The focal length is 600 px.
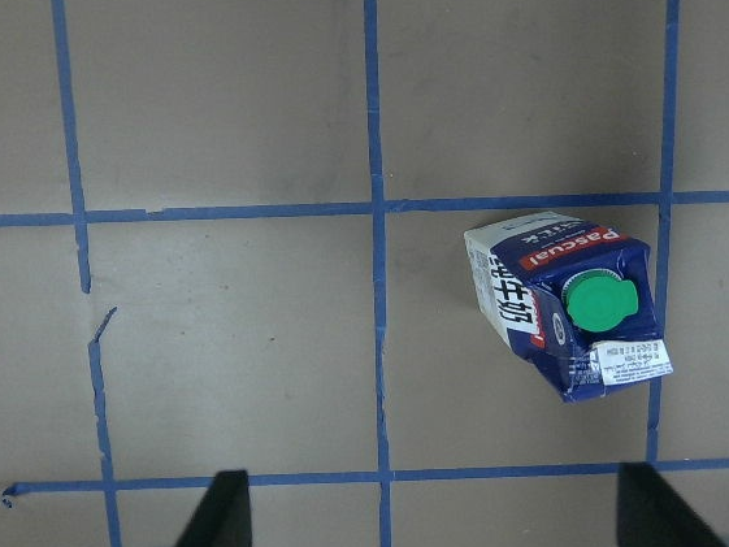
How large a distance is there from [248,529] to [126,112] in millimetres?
420

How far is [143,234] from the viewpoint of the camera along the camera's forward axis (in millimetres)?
505

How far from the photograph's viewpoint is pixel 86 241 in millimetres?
507

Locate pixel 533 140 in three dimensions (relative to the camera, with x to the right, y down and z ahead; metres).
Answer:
(0.137, -0.107, 0.483)

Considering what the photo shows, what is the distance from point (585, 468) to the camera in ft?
1.76

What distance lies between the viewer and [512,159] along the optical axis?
0.49 meters

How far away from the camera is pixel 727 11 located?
461mm

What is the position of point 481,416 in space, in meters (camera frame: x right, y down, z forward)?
(0.103, 0.125, 0.530)

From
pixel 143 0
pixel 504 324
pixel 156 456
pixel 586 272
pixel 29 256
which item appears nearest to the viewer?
pixel 586 272

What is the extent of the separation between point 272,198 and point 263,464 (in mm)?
236

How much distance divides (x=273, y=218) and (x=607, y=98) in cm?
28.7

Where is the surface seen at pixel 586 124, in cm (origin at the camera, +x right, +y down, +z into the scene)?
(17.9, -12.1, 48.0)

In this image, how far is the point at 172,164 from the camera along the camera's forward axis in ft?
1.62

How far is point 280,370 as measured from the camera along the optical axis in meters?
0.53

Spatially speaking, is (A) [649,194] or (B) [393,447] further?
(B) [393,447]

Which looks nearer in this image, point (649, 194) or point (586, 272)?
point (586, 272)

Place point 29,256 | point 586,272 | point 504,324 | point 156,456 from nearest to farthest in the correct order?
point 586,272 < point 504,324 < point 29,256 < point 156,456

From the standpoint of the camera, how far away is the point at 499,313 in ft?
1.33

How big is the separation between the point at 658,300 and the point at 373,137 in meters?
0.28

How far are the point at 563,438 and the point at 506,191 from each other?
0.23 metres

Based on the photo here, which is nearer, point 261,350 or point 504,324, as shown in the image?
point 504,324

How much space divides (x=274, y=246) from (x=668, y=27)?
1.181 feet

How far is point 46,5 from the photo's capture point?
0.47m
